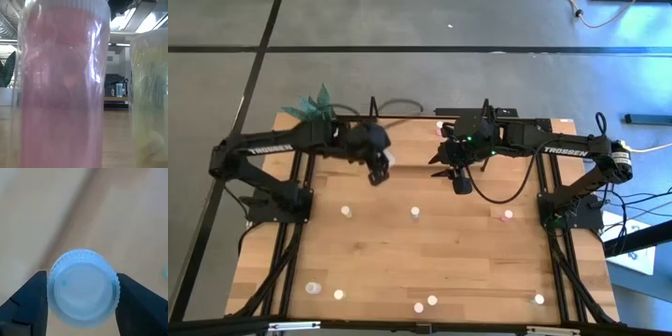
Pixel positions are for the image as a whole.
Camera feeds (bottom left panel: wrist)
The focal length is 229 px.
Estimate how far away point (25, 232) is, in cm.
31.9
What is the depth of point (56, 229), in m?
0.32
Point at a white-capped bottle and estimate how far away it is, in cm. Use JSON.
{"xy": [82, 288], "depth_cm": 9.7}
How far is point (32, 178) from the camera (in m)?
0.34
